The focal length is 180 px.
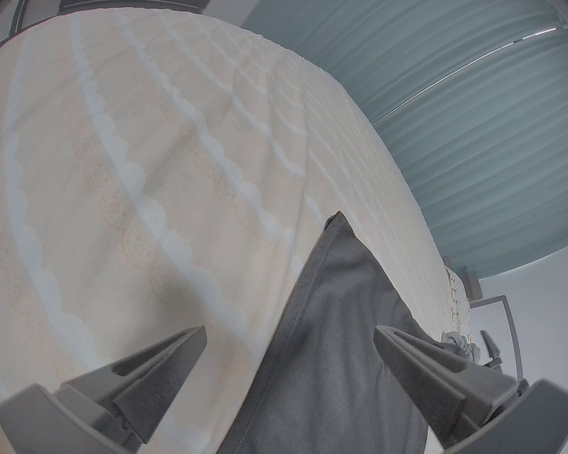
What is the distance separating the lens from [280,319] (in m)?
0.13

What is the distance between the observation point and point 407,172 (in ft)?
4.04

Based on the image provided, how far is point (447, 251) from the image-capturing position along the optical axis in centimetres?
129.4

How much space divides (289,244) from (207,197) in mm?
78

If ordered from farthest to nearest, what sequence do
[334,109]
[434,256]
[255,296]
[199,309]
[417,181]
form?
[417,181] → [434,256] → [334,109] → [255,296] → [199,309]

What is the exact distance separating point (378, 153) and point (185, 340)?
80.1 centimetres

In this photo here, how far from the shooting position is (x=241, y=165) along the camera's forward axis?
16.4 cm

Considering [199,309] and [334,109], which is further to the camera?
[334,109]

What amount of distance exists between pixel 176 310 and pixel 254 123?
20.5cm

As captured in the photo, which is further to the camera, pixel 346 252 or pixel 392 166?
pixel 392 166

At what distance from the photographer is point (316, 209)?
0.700ft

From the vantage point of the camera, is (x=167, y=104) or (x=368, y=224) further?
(x=368, y=224)

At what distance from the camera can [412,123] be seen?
1.06m

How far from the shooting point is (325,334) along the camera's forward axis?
14.0cm

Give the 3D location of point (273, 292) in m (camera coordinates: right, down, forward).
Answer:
(-0.008, 0.050, 0.135)

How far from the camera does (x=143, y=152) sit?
108 millimetres

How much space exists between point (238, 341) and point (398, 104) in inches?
62.82

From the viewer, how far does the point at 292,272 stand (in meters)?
0.15

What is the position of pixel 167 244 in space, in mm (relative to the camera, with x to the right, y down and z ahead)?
(-72, 10, 102)

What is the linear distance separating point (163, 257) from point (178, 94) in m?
0.17

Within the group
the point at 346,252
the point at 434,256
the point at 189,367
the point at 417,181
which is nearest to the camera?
the point at 189,367

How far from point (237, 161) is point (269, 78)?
253 mm

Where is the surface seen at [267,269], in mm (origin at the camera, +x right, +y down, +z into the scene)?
(-13, 33, 140)
